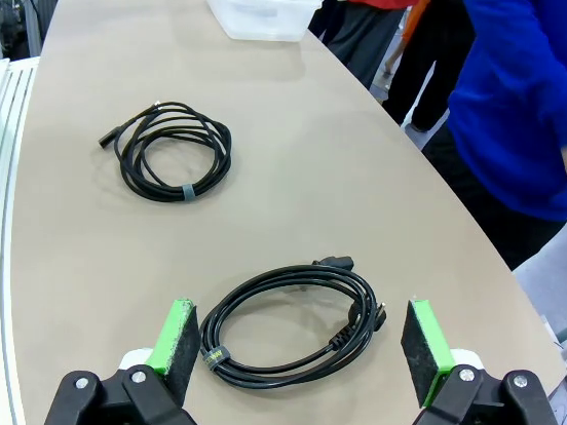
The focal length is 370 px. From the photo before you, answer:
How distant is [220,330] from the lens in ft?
1.037

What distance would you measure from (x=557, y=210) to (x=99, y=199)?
2.458 feet

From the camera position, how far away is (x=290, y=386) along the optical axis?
0.307 metres

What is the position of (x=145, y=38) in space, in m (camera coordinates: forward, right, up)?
(0.647, -0.272, 0.343)

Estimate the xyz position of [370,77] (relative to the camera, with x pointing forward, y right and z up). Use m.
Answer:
(1.909, 0.469, 0.736)

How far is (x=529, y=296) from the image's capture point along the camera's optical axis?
1.660m

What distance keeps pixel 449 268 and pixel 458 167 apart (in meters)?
0.328

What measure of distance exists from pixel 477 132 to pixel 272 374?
1.826 ft

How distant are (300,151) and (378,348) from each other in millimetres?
284

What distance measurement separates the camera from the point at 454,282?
1.383 ft

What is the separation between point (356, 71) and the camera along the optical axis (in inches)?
73.37

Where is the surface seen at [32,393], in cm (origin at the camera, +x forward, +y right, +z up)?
(24.2, -21.7, -15.4)

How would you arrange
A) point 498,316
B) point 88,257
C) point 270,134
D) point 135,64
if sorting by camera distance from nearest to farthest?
point 88,257
point 498,316
point 270,134
point 135,64

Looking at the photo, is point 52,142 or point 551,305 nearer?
point 52,142

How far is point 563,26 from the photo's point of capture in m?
0.395

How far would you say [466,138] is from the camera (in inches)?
24.92

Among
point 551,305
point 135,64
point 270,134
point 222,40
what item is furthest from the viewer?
point 551,305

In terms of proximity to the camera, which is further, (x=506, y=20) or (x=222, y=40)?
(x=222, y=40)

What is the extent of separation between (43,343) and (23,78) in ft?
2.554

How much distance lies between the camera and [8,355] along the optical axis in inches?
14.54

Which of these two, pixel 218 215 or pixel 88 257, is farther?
pixel 218 215

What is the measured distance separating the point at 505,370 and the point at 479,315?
0.076 meters

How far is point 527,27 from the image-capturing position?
395 millimetres
